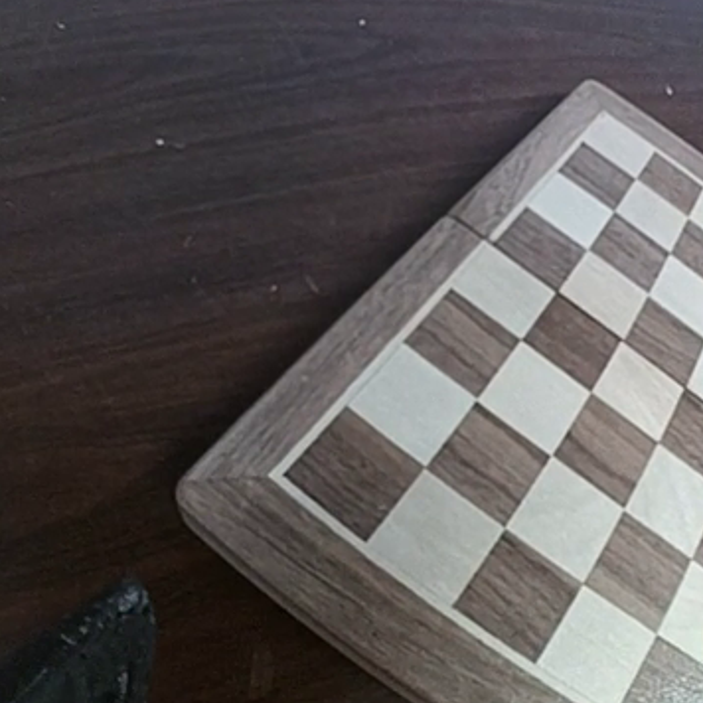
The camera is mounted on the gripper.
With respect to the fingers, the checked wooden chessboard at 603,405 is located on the right.
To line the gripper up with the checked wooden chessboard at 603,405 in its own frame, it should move 5.9 centimetres right and 4.4 centimetres down.
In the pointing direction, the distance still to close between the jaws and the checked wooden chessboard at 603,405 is 12.3 centimetres.
